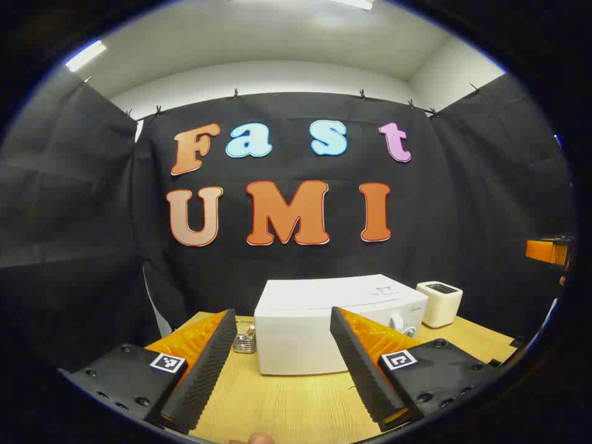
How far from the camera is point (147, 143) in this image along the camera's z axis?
2.949 feet

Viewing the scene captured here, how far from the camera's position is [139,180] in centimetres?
86.2

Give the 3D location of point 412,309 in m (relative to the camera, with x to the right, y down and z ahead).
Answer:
(0.259, 0.211, 0.337)

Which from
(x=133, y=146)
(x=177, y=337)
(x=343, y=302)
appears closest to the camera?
(x=177, y=337)

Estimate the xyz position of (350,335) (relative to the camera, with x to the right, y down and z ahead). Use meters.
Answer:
(0.035, 0.076, 0.097)

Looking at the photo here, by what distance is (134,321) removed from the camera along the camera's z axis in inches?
26.24

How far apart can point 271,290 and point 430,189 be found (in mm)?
1035

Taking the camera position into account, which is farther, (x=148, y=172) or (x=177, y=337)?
(x=148, y=172)

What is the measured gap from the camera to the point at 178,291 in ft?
2.96

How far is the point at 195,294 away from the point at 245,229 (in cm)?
48.6

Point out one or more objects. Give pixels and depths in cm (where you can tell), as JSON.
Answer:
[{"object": "tabletop", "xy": [284, 401]}, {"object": "microwave", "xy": [315, 327], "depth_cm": 35.0}, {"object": "toaster", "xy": [440, 304]}]

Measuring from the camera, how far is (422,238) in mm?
896

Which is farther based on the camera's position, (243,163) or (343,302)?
(243,163)

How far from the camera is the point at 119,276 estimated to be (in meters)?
0.65

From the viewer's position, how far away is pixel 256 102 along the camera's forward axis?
96.2 cm

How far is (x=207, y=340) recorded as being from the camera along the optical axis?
83 mm

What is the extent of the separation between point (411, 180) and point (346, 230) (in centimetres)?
50.3

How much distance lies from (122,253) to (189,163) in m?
0.66
